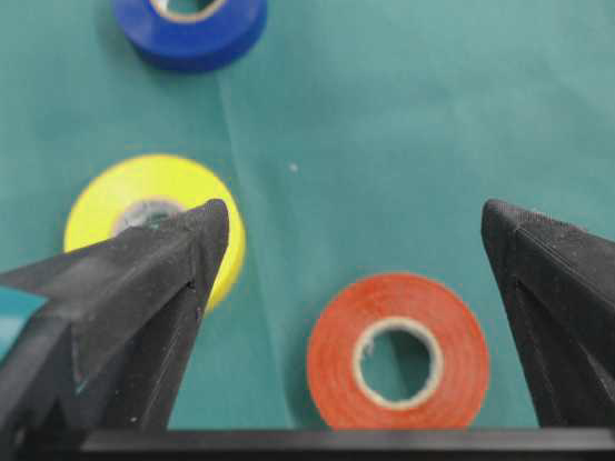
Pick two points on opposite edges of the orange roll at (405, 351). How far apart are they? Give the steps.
Physical size ≈ 7.5 cm
Edge pixels: (307, 351), (487, 351)
Apparent size = 487 − 307 = 180 px
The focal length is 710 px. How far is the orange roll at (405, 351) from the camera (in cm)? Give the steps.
Distance = focal length × physical size ÷ apparent size = 710 × 7.5 ÷ 180 = 29.6 cm
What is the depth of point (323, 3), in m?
0.37
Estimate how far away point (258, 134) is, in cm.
34.5
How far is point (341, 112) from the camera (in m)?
0.35
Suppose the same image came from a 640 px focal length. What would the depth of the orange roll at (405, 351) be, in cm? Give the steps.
Distance = focal length × physical size ÷ apparent size = 640 × 7.5 ÷ 180 = 26.7 cm
